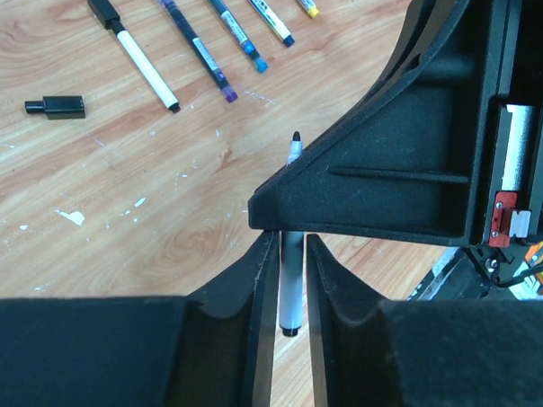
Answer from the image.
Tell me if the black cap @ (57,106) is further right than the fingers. no
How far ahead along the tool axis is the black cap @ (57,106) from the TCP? 110 millimeters
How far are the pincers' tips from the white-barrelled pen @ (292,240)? 9 millimeters
